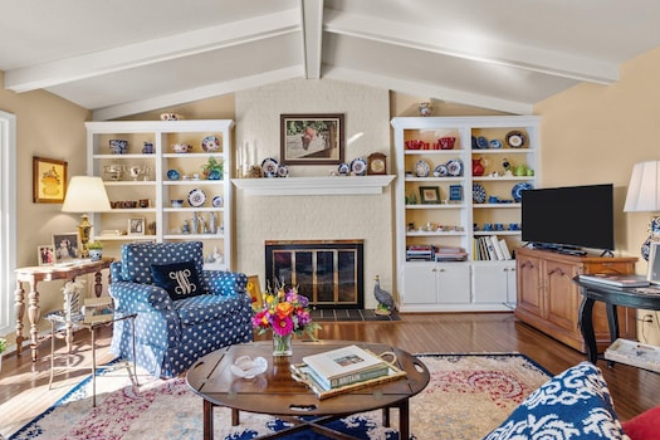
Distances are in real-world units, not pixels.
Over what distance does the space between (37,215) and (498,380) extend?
4.25 meters

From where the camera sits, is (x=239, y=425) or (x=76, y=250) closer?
(x=239, y=425)

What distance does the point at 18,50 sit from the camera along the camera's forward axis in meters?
2.94

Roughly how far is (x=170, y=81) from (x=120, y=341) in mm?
2784

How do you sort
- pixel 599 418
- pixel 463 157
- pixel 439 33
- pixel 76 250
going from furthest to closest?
pixel 463 157 → pixel 76 250 → pixel 439 33 → pixel 599 418

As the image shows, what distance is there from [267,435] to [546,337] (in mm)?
2996

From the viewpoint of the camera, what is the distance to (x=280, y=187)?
15.3ft

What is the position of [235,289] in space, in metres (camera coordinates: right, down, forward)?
(-0.81, 0.59, 3.31)

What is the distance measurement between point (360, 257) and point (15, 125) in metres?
3.77

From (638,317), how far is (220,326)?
3.36 meters

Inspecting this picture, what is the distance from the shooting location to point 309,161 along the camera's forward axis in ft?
15.8

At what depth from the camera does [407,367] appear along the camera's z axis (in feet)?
6.45

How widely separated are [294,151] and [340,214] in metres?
0.97

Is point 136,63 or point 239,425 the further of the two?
point 136,63

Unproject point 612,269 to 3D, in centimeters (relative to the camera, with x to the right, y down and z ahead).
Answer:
(233, 40, 332)

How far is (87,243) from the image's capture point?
3886 mm

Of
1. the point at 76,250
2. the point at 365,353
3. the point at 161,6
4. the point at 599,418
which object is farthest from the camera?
the point at 76,250

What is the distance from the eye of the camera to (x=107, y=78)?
151 inches

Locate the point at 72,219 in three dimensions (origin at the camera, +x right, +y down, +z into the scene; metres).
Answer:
(-2.87, -0.01, 4.20)

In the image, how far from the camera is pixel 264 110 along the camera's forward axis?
4795mm

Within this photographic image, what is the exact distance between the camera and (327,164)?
15.9ft

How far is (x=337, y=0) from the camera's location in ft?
10.2
